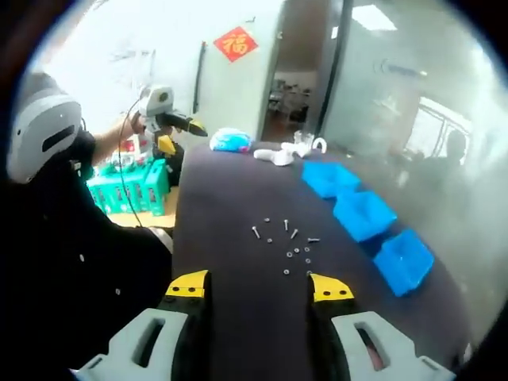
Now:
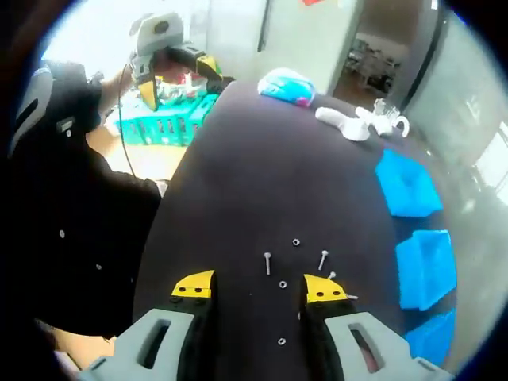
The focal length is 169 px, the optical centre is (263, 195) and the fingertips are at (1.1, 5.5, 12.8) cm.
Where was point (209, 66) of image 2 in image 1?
[199, 127]
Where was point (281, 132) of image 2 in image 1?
[236, 171]
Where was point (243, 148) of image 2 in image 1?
[217, 184]
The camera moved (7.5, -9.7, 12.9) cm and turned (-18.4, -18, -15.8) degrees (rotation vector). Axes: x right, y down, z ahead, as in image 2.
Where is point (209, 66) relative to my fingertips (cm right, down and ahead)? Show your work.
In image 1: (199, 127)
Lens distortion: too large to triangulate
Depth by eye: about 17.2 cm
Right of the camera: about -7.4 cm
Down from the camera: about -17.8 cm
From the fingertips = (right, down, depth) - fingertips = (-7.4, -17.8, 17.2) - (1.1, 5.5, 12.8) = (-8.5, -23.3, 4.4) cm
Would closing now pinch that exact spot? no
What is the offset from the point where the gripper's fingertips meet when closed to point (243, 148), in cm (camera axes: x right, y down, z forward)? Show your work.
In image 1: (217, 184)
Lens distortion: small
With the camera's turn undone = (217, 184) rotated by (18.4, 18, 15.8) degrees = (282, 122)
Shift in x = 282 - 243 = 39 px
Pixels from centre = 282 - 263 = 19 px
Depth = (focal length * move right - pixels from centre * move ahead) / shift = (169 * 7.5 - 19 * 12.9) / 39 = (1267.5 - 245.1) / 39 = 1022.4 / 39 = 26.2 cm
Right of the camera: about -3.2 cm
Down from the camera: about -7.6 cm
From the fingertips = (right, down, depth) - fingertips = (-3.2, -7.6, 26.2) - (1.1, 5.5, 12.8) = (-4.3, -13.1, 13.4) cm
Would closing now pinch that exact spot? no
